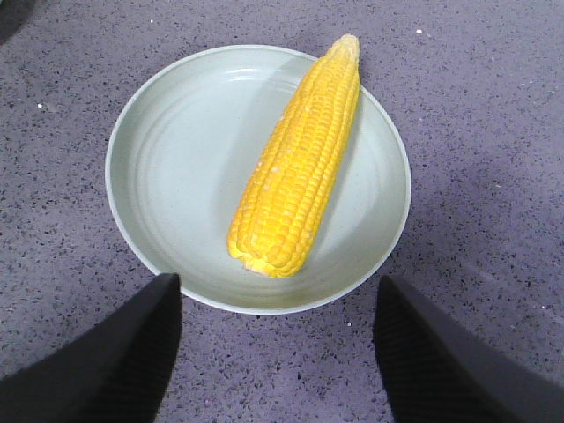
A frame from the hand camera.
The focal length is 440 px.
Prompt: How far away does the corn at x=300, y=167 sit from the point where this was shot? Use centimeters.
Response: 25.1 centimeters

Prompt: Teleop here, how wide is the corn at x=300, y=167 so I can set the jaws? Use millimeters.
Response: 47 millimeters

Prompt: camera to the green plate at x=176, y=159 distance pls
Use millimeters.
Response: 291 millimeters

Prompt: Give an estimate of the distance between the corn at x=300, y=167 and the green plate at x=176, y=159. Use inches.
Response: 3.6 inches

